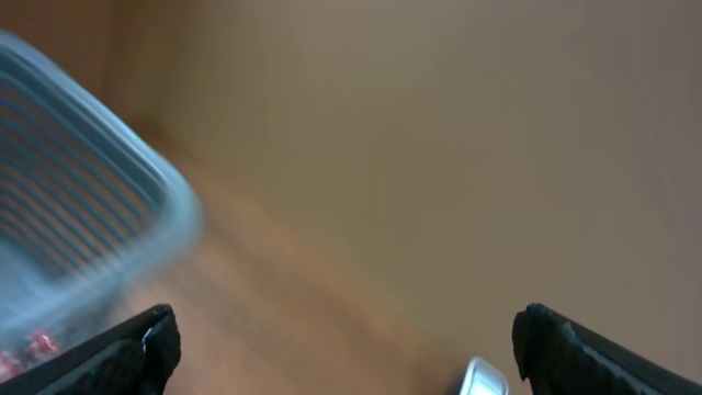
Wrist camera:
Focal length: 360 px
How far left or right should I steer the arm to line up with the basket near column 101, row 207?
The lateral offset of the basket from the gripper fingertips is 0.251 m left.
Please estimate how far the basket lies ahead of the gripper tips along its pointing axis.
Along the gripper's pointing direction, the basket lies ahead of the fingertips by 0.241 m.
